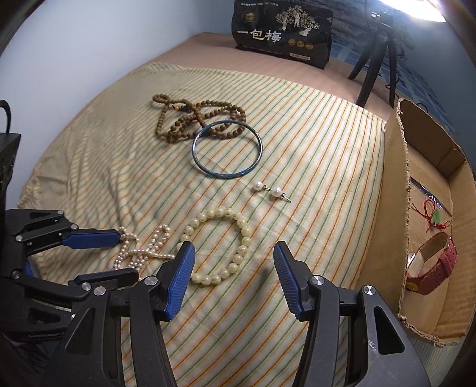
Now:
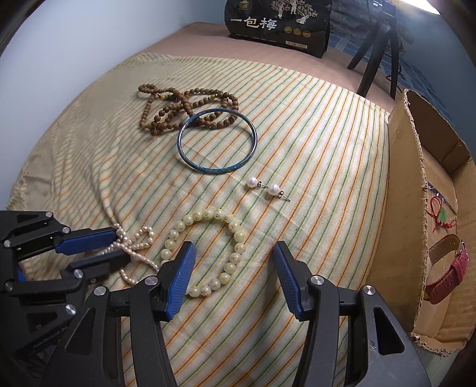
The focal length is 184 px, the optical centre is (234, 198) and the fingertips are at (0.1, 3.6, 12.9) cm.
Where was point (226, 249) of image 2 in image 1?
[234, 242]
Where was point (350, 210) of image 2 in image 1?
[345, 211]
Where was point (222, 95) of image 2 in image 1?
[231, 107]
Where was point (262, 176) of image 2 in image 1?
[267, 180]
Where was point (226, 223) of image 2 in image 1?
[235, 220]
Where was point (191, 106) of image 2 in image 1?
[203, 117]
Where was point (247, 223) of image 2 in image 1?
[253, 220]
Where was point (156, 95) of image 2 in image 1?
[169, 105]
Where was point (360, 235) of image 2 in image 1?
[354, 232]
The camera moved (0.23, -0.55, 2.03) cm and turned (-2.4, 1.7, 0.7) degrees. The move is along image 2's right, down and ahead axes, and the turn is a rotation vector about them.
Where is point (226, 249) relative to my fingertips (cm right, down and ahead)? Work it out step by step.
Same point in image 1: (234, 242)
Lens distortion: small
With the camera's turn undone = (234, 242) rotated by (2.4, -1.7, -0.7) degrees = (229, 234)
Parallax in y = 234 - 249 = -15 px
Pixels from centre = 234 - 198 = 36 px
Depth = (focal length × move down - pixels from centre × move ahead) / parallax = (184 × (-0.55) - 36 × 2.03) / (-15) = (-101.2 - 73.08) / (-15) = -174.28 / (-15) = 11.6 cm
Right of the camera = (x - centre x) × depth / focal length = (226 - 234) × 11.6 / 184 = -0.5 cm
Down from the camera = (y - centre y) × depth / focal length = (249 - 198) × 11.6 / 184 = 3.2 cm
From the fingertips = (right, down, depth) - fingertips = (-0.5, 3.2, 11.6) - (0.1, 3.6, 12.9) = (-0.6, -0.4, -1.3) cm
Is that point where the fingertips would close? yes
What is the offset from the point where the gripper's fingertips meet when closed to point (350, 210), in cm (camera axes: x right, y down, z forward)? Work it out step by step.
Same point in image 1: (345, 211)
Lens distortion: too large to triangulate
Depth by eye ≈ 12.4 cm
Right of the camera ≈ 9.2 cm
Down from the camera ≈ 1.0 cm
From the fingertips = (right, down, depth) - fingertips = (9.2, 1.0, 12.4) - (0.1, 3.6, 12.9) = (9.1, -2.6, -0.5) cm
Is that point where the fingertips would close? no
